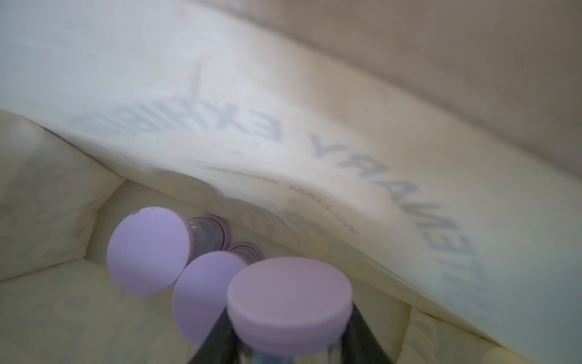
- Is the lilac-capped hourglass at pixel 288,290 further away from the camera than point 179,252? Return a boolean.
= false
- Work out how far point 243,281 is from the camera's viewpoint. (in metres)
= 0.071
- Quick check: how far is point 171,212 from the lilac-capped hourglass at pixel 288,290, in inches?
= 3.3
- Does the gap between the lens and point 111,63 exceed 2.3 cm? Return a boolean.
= true
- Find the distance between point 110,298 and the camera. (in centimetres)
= 16.1
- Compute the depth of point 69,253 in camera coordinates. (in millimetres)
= 169
